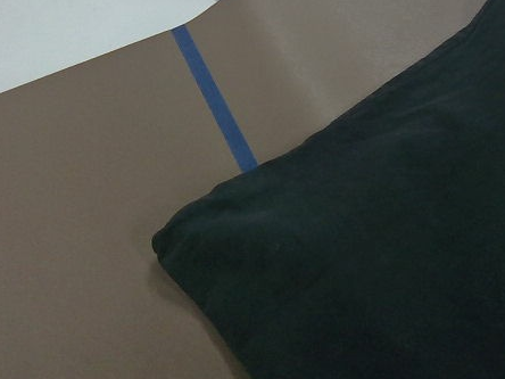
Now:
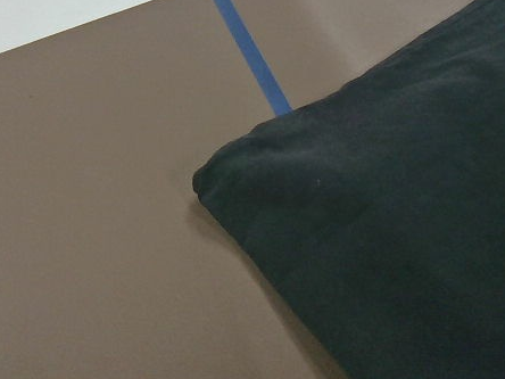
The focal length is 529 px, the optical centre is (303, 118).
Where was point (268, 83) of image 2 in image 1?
[233, 136]
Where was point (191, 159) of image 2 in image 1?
[153, 218]
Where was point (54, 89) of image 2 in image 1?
[16, 145]
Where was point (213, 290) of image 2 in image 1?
[172, 358]
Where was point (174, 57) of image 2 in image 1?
[138, 109]
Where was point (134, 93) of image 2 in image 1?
[97, 148]
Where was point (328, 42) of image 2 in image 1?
[294, 91]
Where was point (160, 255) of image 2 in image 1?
[120, 321]
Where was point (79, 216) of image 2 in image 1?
[38, 280]
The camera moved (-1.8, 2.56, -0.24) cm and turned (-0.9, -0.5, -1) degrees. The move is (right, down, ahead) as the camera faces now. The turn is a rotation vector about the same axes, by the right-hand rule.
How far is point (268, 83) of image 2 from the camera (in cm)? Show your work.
Same point in image 1: (233, 136)
Lens distortion: small
Without the rotation = (233, 136) rotated by (0.9, 0.5, 1) degrees = (237, 126)
Disparity in y = 126 - 83 = 43 px
Pixels from centre = 126 - 118 = 8 px
Depth = (focal length * move down - pixels from centre * move ahead) / disparity = (529 * 2.56 - 8 * (-0.24)) / 43 = (1354.24 - (-1.92)) / 43 = 1356.16 / 43 = 31.5 cm
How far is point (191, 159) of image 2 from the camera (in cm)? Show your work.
Same point in image 1: (153, 218)
Lens distortion: small
Without the rotation = (153, 218) rotated by (0.9, 0.5, 1) degrees = (157, 207)
Disparity in y = 207 - 159 = 48 px
Pixels from centre = 207 - 118 = 89 px
Depth = (focal length * move down - pixels from centre * move ahead) / disparity = (529 * 2.56 - 89 * (-0.24)) / 48 = (1354.24 - (-21.36)) / 48 = 1375.6 / 48 = 28.7 cm
